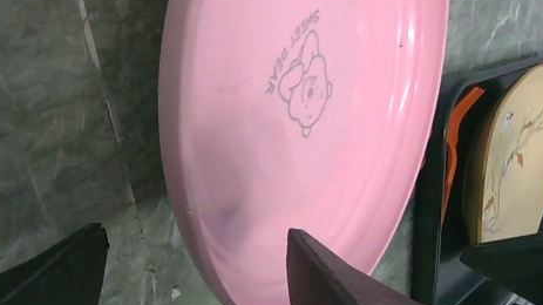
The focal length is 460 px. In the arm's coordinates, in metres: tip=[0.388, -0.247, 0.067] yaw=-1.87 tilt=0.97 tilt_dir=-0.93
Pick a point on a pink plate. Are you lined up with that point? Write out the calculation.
Pink plate: pixel (303, 49)
Going straight down, the gripper lands at: (118, 209)
Gap right in the image: about 0.059 m
Gap up in the image: about 0.065 m
Image right, in the arm's axes = (cos(yaw), sin(yaw)) = (cos(-1.87), sin(-1.87)) = (-0.295, -0.956)
Image up, in the arm's axes = (-sin(yaw), cos(yaw)) = (0.956, -0.295)
Move = gap right * image right + gap up * image up = 0.059 * (-0.295, -0.956) + 0.065 * (0.956, -0.295) = (0.045, -0.076) m
Target = tip + move = (0.388, -0.247) + (0.045, -0.076) = (0.433, -0.323) m
Length of the move = sqrt(0.045^2 + (-0.076)^2) = 0.088 m
Lined up (within 0.02 m)? 0.088 >= 0.02, so no
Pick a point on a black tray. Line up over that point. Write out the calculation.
Black tray: pixel (435, 284)
Going straight down, the gripper lands at: (118, 209)
Gap right in the image: about 0.259 m
Gap up in the image: about -0.091 m
Image right, in the arm's axes = (cos(yaw), sin(yaw)) = (cos(-1.87), sin(-1.87)) = (-0.295, -0.956)
Image up, in the arm's axes = (-sin(yaw), cos(yaw)) = (0.956, -0.295)
Move = gap right * image right + gap up * image up = 0.259 * (-0.295, -0.956) + (-0.091) * (0.956, -0.295) = (-0.163, -0.221) m
Target = tip + move = (0.388, -0.247) + (-0.163, -0.221) = (0.225, -0.468) m
Length of the move = sqrt((-0.163)^2 + (-0.221)^2) = 0.275 m
Lined up before the move (within 0.02 m)? 0.275 >= 0.02, so no
